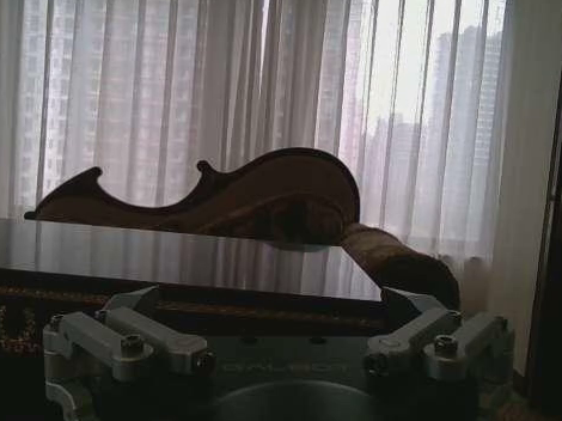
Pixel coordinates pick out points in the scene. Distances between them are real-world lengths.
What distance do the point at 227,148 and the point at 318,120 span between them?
1.965ft

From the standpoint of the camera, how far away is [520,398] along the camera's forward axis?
2.196 meters

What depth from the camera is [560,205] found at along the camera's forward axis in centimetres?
204.4

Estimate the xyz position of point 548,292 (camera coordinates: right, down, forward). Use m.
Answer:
(1.149, 0.351, 2.098)

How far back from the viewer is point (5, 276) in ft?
2.302

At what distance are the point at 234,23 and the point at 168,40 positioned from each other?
1.403 feet

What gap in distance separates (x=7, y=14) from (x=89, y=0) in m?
0.520

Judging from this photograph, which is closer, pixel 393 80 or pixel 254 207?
pixel 254 207

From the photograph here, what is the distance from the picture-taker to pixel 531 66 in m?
2.308

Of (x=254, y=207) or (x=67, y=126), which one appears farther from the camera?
(x=67, y=126)

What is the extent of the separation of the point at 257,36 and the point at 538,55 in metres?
1.531

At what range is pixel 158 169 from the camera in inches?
113.82

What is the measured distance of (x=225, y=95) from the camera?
2872mm

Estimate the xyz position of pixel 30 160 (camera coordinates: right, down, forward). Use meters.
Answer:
(-1.581, -0.313, 2.827)

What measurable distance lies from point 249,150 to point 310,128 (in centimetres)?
40.7

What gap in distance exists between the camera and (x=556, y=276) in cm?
208.1

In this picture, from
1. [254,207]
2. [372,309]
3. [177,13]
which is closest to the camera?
[372,309]

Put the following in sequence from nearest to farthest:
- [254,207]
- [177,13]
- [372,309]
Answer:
[372,309] → [254,207] → [177,13]

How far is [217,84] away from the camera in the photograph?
2859mm

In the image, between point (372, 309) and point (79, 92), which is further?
point (79, 92)

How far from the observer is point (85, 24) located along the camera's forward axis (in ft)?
9.032

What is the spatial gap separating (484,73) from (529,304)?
4.872ft

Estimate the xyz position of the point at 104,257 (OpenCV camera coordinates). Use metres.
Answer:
(-0.328, 0.087, 0.852)
